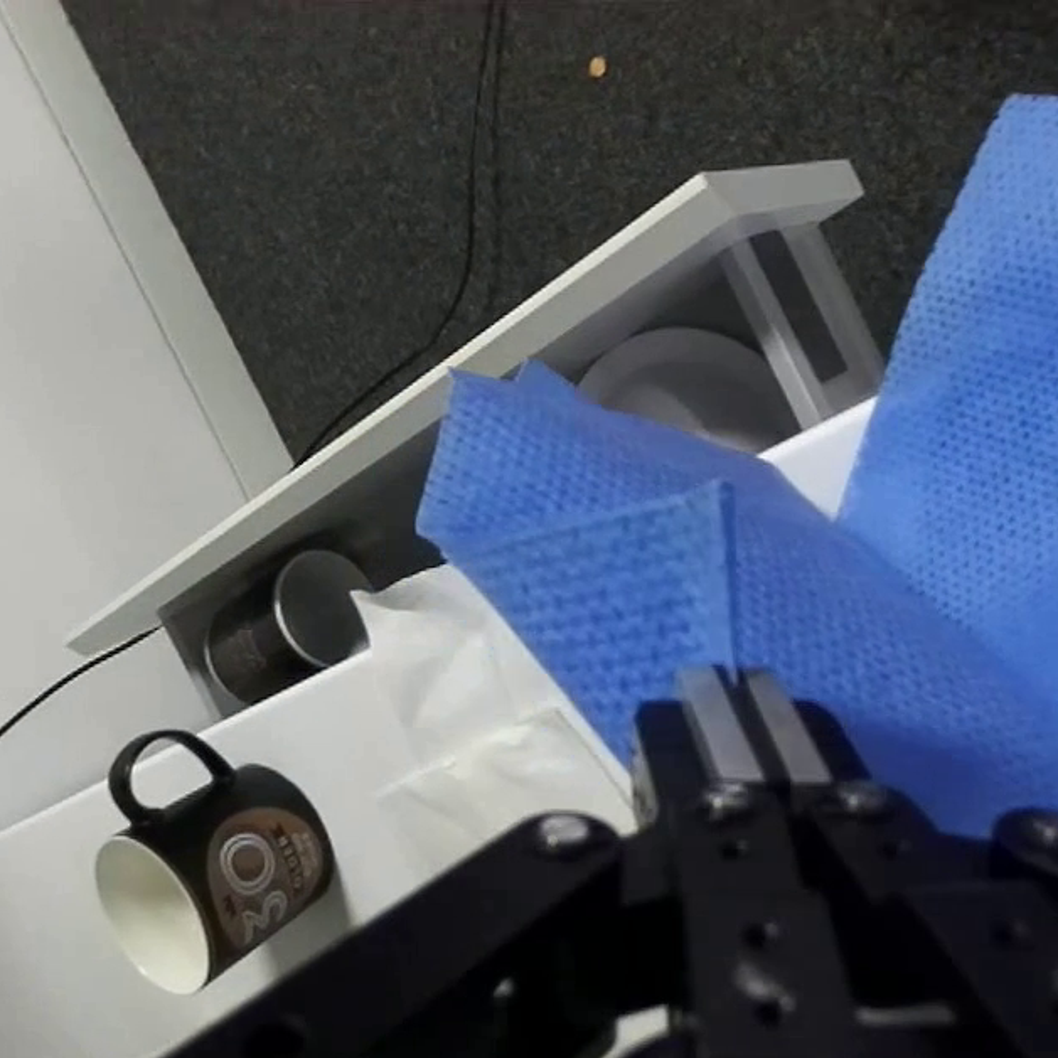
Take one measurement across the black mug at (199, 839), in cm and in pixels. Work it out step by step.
Real size ~ 11.3 cm
Edge pixels: (105, 909), (285, 778)
Size in the image = sqrt((285 - 105)**2 + (909 - 778)**2) = 223 px
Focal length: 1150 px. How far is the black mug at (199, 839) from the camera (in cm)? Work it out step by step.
Distance from the camera = focal length * real size / size in the image = 1150 * 11.3 / 223 = 58.3 cm
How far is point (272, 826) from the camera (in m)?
0.60
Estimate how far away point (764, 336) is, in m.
0.53
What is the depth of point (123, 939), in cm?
60.7
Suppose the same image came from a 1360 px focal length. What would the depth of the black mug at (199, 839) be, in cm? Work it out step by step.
Distance from the camera = focal length * real size / size in the image = 1360 * 11.3 / 223 = 68.9 cm
